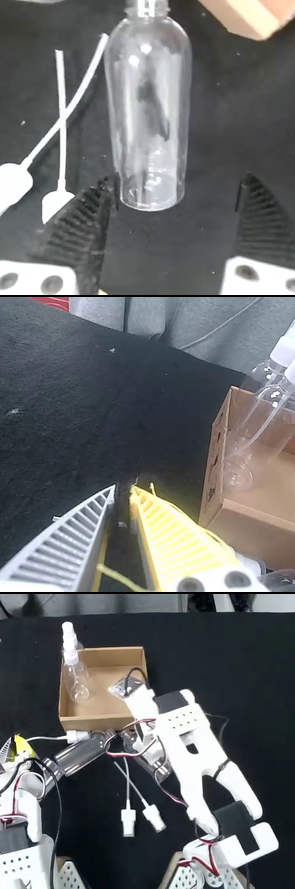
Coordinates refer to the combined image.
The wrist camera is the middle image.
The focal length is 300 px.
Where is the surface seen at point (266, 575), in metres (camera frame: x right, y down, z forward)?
(0.084, 0.091, 0.215)

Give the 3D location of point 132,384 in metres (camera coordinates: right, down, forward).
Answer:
(-0.018, -0.073, 0.363)

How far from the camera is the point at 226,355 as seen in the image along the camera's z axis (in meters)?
0.570

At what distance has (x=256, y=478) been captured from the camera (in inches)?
11.50

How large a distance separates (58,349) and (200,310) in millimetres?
268

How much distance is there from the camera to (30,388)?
0.318 meters

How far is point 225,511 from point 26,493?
15.0 cm

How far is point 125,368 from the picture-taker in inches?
15.01

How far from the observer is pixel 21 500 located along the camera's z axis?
0.765ft

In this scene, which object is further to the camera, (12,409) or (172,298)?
(172,298)

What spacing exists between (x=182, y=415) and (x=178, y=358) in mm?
126

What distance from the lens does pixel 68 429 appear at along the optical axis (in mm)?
290

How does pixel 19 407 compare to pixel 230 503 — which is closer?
pixel 230 503

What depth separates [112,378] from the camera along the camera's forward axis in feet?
1.182

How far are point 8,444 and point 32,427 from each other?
0.027m

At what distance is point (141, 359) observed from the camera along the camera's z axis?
40.5cm

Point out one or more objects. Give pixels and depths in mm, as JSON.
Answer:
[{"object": "box", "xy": [280, 528], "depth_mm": 192}]

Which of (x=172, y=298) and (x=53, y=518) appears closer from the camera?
(x=53, y=518)
